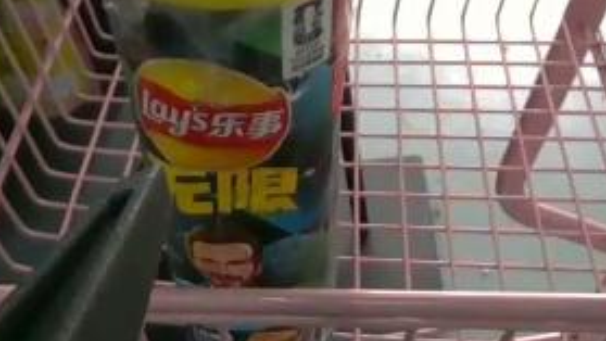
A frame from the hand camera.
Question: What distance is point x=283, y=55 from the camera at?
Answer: 17.2 centimeters

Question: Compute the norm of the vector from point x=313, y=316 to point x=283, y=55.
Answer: 6.5 centimeters

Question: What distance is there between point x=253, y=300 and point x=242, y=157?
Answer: 3.8 centimeters

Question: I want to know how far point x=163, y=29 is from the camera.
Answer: 16.5 centimeters

